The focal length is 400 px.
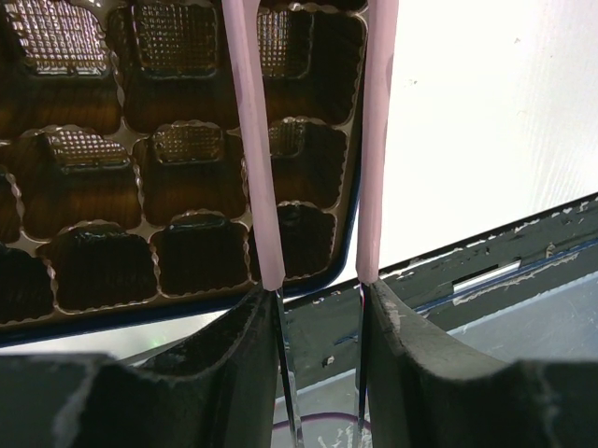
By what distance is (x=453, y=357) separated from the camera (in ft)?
0.23

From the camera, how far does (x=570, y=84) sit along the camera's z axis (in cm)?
24.7

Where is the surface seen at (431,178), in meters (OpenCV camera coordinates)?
(0.089, -0.030, 0.265)

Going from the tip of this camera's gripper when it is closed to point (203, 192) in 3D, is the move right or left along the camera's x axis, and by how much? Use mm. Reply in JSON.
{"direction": "left", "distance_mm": 51}

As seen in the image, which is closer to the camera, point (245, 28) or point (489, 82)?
point (245, 28)

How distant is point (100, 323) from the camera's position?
0.19m

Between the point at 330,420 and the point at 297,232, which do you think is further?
the point at 330,420

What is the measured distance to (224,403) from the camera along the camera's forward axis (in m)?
0.06

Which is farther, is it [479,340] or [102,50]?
[479,340]

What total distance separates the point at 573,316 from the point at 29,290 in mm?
532

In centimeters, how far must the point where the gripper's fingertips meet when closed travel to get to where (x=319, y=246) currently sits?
5.8

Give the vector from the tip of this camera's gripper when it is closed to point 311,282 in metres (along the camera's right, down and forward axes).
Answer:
(-0.002, 0.012, 0.063)

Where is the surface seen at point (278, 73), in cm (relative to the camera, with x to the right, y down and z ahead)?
(-0.9, -7.1, 19.2)

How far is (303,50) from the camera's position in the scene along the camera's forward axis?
0.19 meters

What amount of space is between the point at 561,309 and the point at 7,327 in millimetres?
499

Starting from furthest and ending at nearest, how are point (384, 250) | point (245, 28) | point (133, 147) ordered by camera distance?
1. point (384, 250)
2. point (133, 147)
3. point (245, 28)

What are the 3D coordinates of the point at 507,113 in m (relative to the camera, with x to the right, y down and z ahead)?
(0.134, -0.071, 0.249)

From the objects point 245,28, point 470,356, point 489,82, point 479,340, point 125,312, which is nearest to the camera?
point 470,356

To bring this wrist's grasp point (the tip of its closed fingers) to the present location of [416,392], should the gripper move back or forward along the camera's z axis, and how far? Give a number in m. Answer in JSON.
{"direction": "back", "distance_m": 0.096}

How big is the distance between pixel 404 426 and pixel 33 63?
0.593 ft

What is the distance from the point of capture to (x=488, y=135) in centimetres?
25.5

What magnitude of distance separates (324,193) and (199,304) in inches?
3.19

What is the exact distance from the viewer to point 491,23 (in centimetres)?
20.8

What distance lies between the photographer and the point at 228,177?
184 millimetres

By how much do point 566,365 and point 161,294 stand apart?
18.6 centimetres

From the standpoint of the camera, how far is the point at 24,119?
0.14 m

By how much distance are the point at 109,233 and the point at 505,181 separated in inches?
10.24
